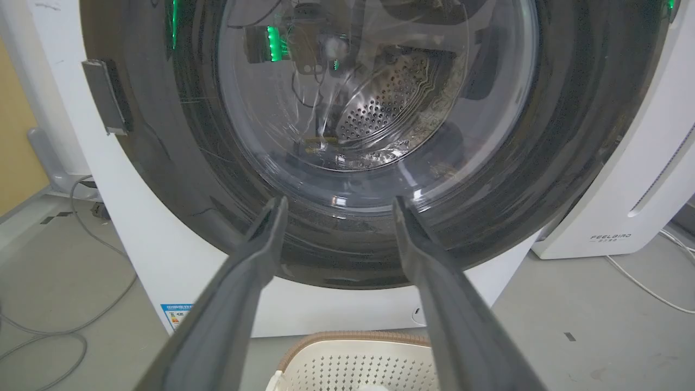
In this photo, does the spot at column 469, row 240 lie less than 0.2 m from the point the shot was taken from? Answer yes or no. -> no
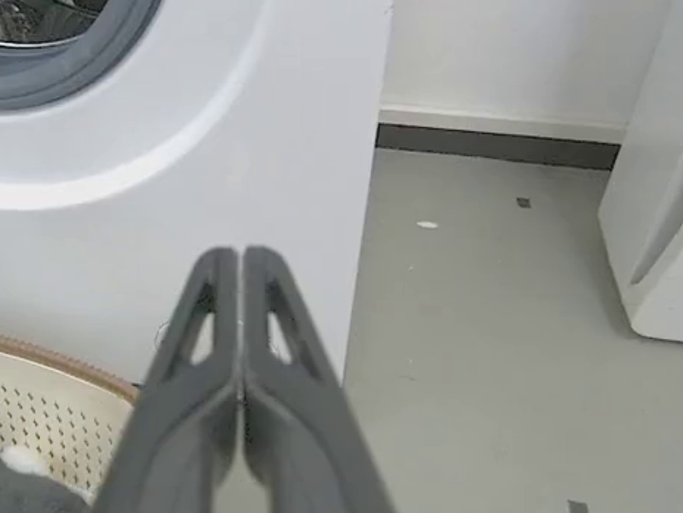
In this photo, does the spot at column 373, row 93 lie less than 0.3 m from the point the shot was taken from? Answer yes or no. -> no
